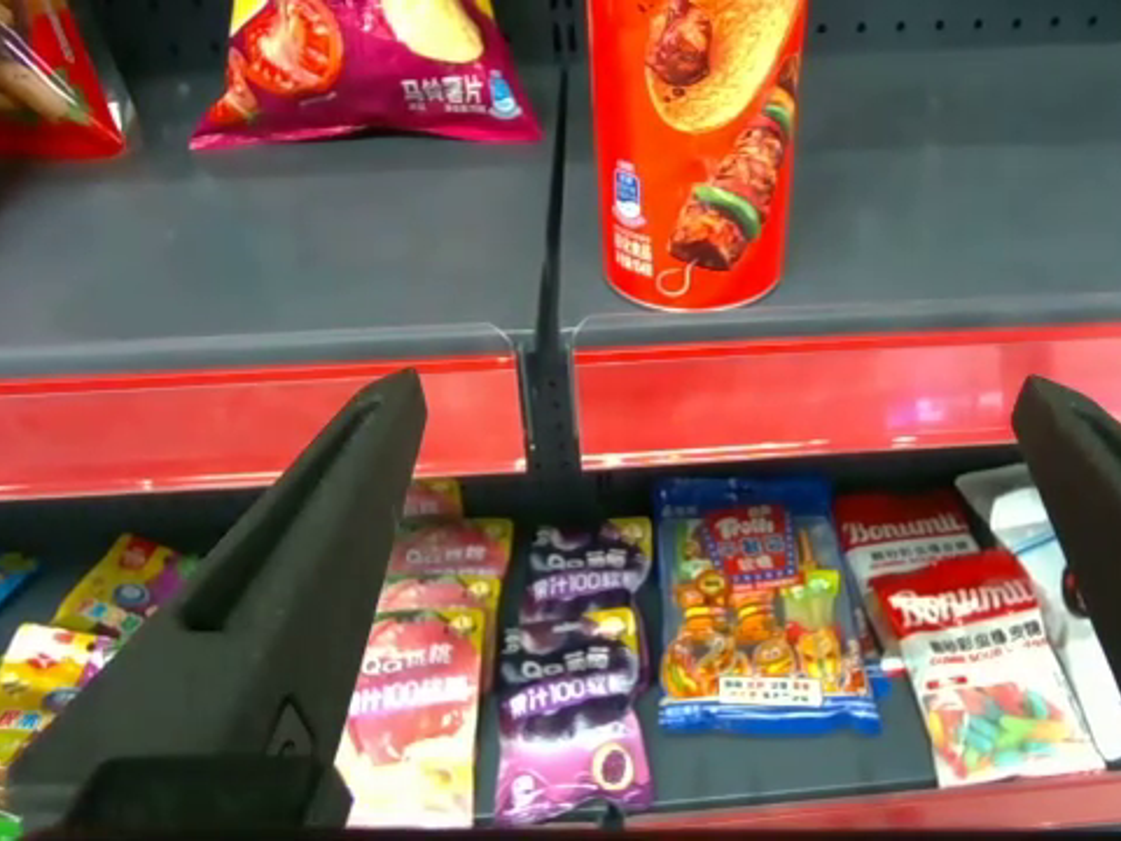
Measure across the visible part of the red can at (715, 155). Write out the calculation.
Actual size ≈ 6.1 cm
Edge pixels: (596, 155), (792, 155)
Apparent size = 792 - 596 = 196 px
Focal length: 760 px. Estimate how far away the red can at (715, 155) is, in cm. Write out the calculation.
Distance = focal length × actual size / apparent size = 760 × 6.1 / 196 = 23.7 cm
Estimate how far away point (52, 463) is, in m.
0.253
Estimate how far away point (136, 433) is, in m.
0.251
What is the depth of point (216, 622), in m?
0.080
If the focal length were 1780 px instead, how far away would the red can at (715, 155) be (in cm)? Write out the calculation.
Distance = focal length × actual size / apparent size = 1780 × 6.1 / 196 = 55.4 cm
